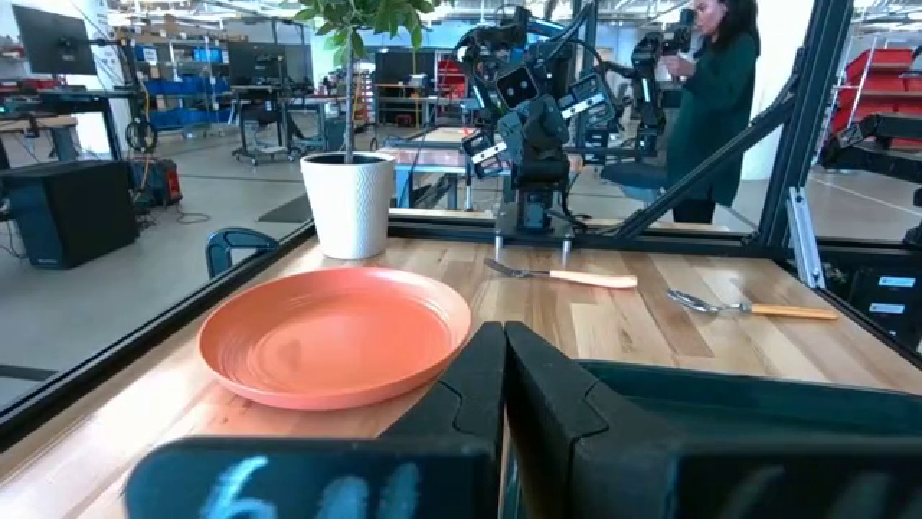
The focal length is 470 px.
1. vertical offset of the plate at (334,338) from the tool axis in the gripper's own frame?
down by 17.9 cm
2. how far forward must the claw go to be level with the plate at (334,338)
32.7 cm
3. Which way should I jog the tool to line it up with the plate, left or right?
left
